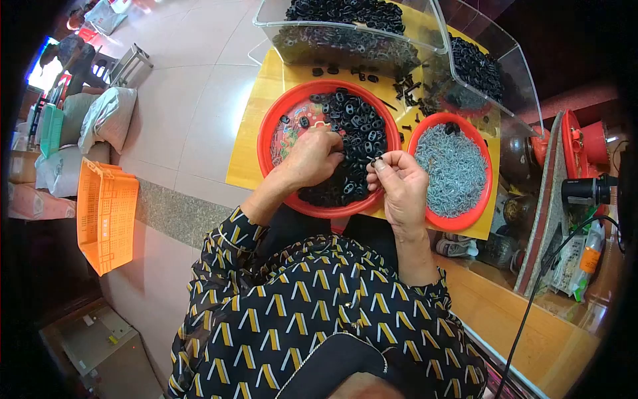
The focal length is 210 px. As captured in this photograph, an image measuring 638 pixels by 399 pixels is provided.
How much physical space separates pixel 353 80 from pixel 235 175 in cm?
29.0

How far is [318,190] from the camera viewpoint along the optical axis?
0.347 metres

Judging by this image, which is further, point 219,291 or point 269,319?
point 219,291

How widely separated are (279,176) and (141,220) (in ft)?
4.022

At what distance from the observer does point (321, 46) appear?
1.092 ft

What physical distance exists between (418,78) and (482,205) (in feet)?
1.026

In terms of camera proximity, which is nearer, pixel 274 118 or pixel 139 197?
pixel 274 118

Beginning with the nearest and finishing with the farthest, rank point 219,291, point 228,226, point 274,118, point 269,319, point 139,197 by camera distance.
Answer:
point 269,319 → point 219,291 → point 228,226 → point 274,118 → point 139,197

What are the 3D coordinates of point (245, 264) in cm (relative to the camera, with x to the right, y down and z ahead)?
(-12.4, 10.8, 30.0)

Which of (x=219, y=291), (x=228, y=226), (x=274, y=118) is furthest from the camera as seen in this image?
(x=274, y=118)

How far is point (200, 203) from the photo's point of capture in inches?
34.07

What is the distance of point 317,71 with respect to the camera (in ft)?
1.119

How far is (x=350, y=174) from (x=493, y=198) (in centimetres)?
36.9

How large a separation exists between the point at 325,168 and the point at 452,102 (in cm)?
33.1

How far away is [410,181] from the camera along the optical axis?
0.786ft

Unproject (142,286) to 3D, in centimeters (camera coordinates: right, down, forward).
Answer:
(-120.6, 59.3, 86.4)

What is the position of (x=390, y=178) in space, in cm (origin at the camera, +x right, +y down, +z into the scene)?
(8.3, -2.4, 24.1)

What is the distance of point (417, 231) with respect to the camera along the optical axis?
0.248 metres

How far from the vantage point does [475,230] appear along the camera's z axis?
365mm

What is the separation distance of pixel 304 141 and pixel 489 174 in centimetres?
40.8

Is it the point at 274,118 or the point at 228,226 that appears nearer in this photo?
the point at 228,226

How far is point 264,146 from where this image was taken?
1.085 feet

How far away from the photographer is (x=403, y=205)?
23.3 cm
